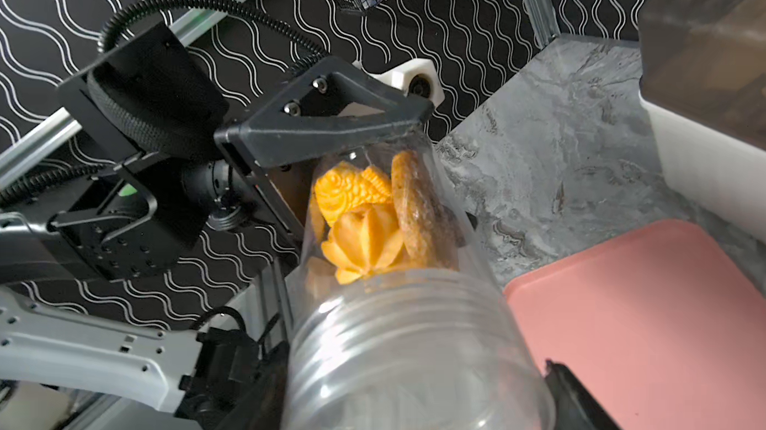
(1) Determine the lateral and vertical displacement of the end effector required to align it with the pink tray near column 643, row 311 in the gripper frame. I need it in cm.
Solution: Shift 21.4 cm to the right and 18.1 cm down.
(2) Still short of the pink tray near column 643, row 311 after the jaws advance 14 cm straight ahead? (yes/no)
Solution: yes
